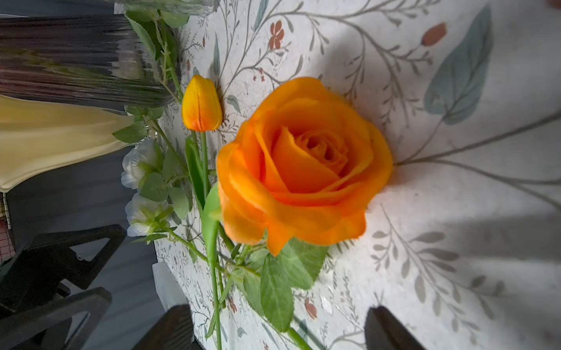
1. Is pixel (244,29) or pixel (175,340) the nearer one?
Pixel (175,340).
2. How far is it from pixel (244,29) over to pixel (175,340)?
7.1 in.
3. which is deeper pixel (426,227) or pixel (46,196)
Pixel (46,196).
4. What distance separates pixel (552,264) from the camera?
3.0 in.
5. How far is pixel (46,196) located from pixel (552,264)?
34.5 in.
6. Of the two, pixel (29,332) and pixel (262,231), which is closest to the camera?
Pixel (262,231).
